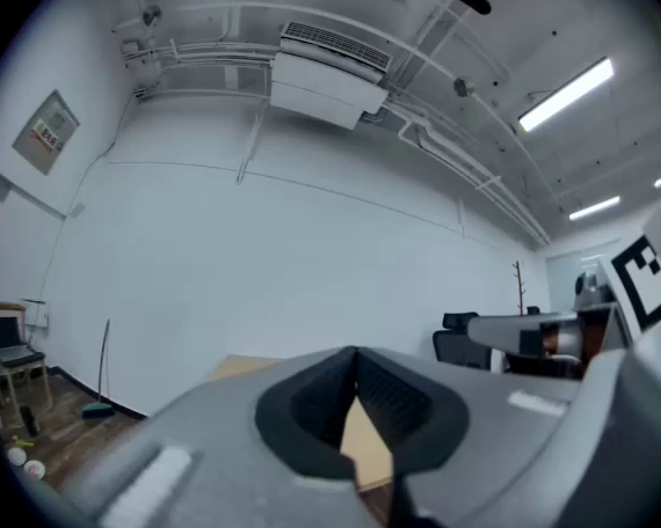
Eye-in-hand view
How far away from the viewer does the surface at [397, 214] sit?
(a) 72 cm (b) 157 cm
b
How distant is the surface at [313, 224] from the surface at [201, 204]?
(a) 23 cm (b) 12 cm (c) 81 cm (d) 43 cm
c
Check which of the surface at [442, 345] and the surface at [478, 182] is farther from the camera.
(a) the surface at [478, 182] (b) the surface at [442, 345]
a
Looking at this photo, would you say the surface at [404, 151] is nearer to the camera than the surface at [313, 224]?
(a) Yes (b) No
b
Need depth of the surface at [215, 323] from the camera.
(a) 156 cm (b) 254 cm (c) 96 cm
c
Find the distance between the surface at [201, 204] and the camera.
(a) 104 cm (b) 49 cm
a
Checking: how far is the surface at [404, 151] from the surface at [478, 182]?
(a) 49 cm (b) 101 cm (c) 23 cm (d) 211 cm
b
